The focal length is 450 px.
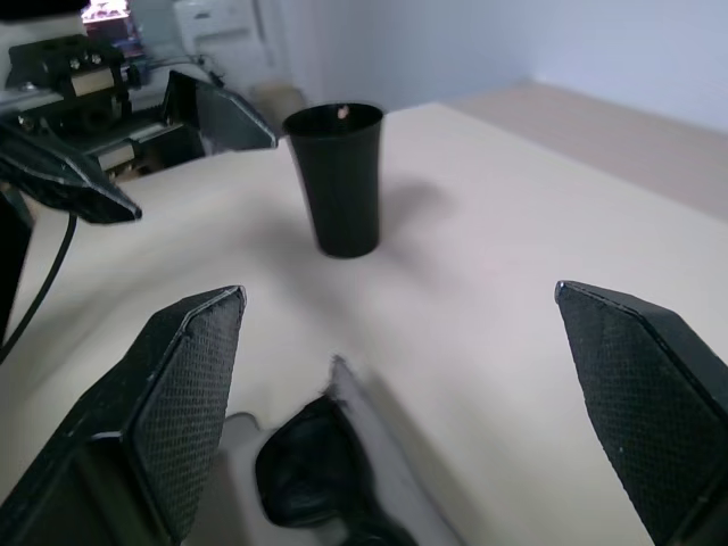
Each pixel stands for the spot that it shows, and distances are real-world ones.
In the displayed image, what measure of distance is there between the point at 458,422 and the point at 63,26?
0.264m

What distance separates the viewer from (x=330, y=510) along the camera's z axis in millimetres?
204

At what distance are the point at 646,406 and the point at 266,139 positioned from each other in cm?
15.6

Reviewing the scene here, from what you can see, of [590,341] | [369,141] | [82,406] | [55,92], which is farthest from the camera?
[369,141]

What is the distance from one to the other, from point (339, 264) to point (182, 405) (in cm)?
30.9

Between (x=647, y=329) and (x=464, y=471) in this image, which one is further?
(x=464, y=471)

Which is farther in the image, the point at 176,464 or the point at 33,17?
the point at 33,17

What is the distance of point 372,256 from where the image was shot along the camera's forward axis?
0.382 m

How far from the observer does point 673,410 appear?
0.064 m

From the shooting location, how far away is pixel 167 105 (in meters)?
0.204

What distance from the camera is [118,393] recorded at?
61mm

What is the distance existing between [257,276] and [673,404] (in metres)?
0.333

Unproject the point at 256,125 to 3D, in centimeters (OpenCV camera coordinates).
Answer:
(-4.1, -5.9, 18.0)

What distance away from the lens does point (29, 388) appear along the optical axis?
294 millimetres

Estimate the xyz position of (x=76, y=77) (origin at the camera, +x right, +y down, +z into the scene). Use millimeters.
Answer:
(-116, -80, 182)

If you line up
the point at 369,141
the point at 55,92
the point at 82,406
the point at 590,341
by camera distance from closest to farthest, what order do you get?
the point at 82,406
the point at 590,341
the point at 55,92
the point at 369,141

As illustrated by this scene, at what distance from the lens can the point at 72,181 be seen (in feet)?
0.461

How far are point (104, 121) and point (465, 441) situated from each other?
232 mm

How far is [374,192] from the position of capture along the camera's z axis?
356 millimetres

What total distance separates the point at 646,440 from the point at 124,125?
8.59 inches

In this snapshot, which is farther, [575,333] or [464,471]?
[464,471]

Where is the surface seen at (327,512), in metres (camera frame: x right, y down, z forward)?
(-0.014, 0.109, 0.203)

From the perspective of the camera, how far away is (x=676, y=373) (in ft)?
0.210
